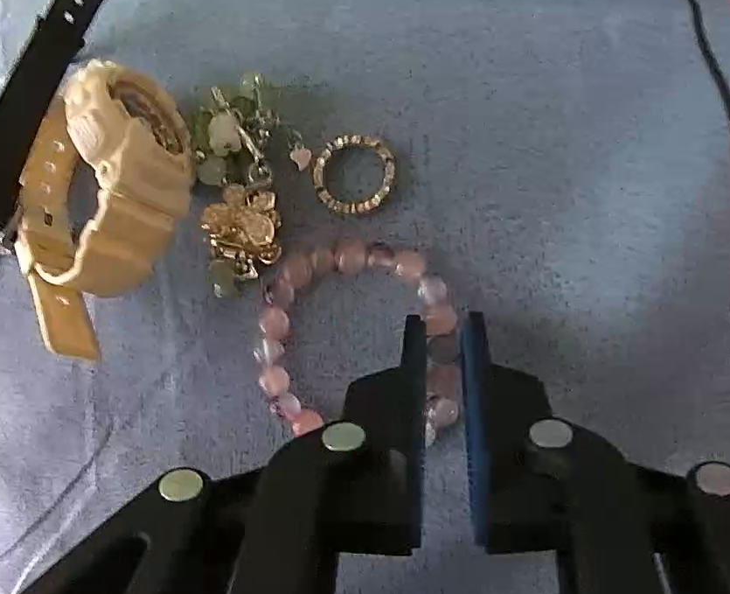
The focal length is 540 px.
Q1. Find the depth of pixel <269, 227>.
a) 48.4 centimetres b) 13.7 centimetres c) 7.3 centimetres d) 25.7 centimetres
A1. b) 13.7 centimetres

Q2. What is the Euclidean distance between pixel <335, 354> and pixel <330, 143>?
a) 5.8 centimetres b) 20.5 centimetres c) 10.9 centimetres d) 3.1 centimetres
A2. a) 5.8 centimetres

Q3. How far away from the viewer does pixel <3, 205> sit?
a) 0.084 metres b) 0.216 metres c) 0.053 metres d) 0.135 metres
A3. d) 0.135 metres

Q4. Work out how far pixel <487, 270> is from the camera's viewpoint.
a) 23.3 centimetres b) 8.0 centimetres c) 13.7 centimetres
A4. c) 13.7 centimetres

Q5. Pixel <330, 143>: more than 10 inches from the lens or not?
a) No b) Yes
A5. a) No

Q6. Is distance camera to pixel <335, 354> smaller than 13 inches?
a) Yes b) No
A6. a) Yes

